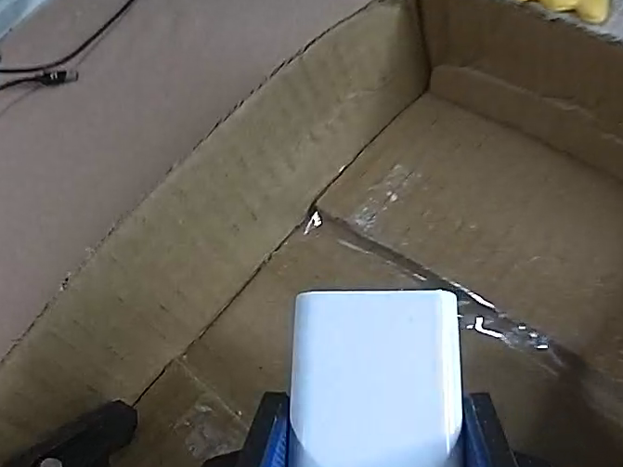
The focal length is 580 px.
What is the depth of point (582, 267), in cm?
20.1
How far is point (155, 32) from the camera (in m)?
0.332
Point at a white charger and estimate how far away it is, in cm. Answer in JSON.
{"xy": [377, 407], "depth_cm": 10.6}
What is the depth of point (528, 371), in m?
0.187
